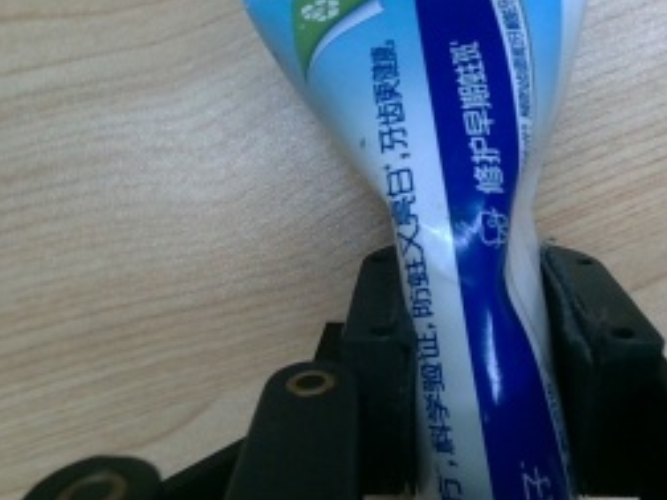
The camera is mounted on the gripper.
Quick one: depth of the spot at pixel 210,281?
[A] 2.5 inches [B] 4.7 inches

[B]

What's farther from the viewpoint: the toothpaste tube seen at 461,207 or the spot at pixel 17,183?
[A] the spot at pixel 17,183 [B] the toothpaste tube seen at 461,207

[A]

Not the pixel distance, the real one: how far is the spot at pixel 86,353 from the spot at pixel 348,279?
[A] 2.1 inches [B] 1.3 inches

[A]

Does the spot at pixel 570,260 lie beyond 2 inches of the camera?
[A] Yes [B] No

[A]

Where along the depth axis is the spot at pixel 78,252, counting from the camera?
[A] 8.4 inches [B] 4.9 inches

[B]

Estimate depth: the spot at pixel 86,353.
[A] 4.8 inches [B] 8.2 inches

[A]

